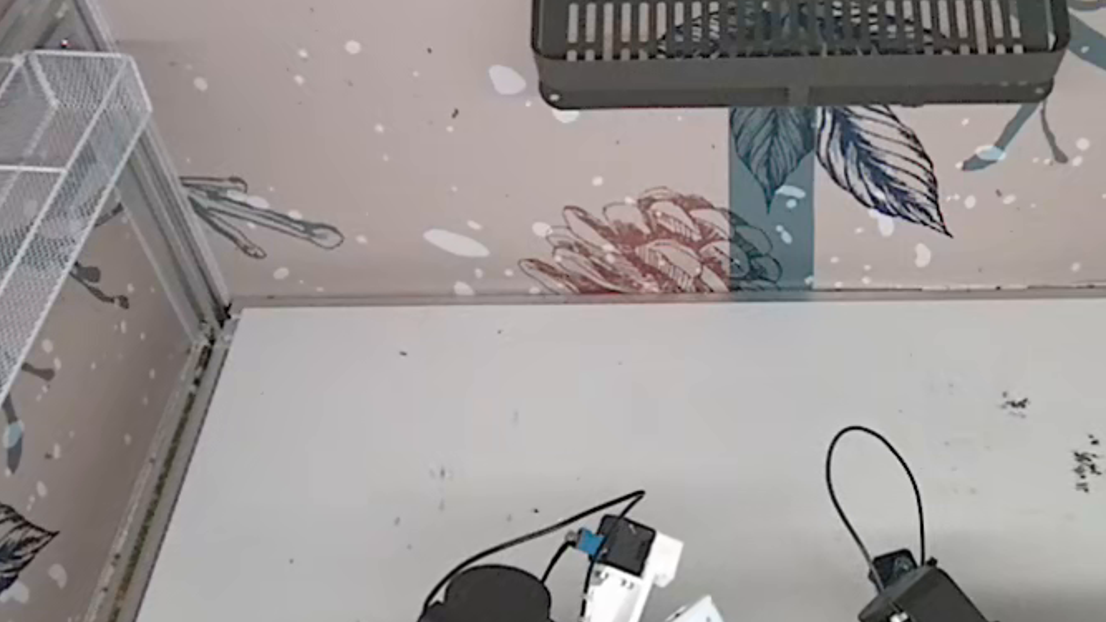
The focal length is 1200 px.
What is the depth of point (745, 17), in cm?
109.6
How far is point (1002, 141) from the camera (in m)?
1.17
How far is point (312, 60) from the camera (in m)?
1.09
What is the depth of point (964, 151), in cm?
118.3
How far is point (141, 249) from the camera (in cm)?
120.3
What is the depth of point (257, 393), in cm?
119.0
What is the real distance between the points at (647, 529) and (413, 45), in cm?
58.7
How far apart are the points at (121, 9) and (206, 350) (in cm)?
37.6
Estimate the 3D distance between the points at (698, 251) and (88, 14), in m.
0.59
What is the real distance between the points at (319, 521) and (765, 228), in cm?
52.2
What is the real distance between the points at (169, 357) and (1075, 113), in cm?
94.8
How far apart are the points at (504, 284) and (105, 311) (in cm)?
38.4
